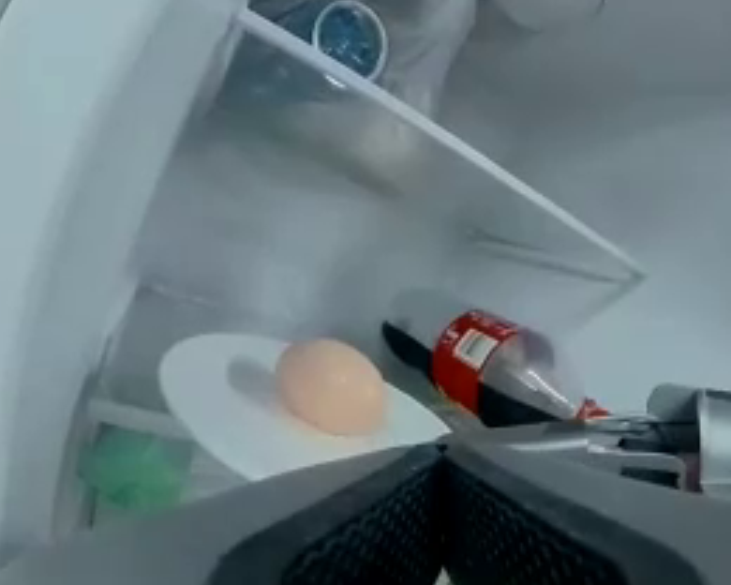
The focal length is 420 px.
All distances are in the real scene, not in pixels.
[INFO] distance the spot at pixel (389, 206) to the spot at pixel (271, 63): 29.0 centimeters
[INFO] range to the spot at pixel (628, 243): 38.5 centimeters
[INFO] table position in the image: not in view
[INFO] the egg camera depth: 20.1 centimeters
